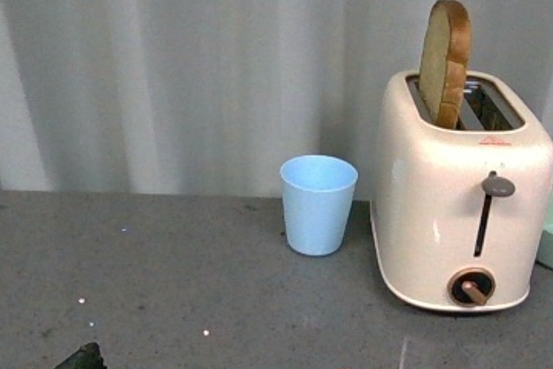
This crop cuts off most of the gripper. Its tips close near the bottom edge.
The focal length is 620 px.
Is the toaster at pixel [461, 194] inside 90 cm of the manipulator's finger tips? Yes or no? Answer: Yes.
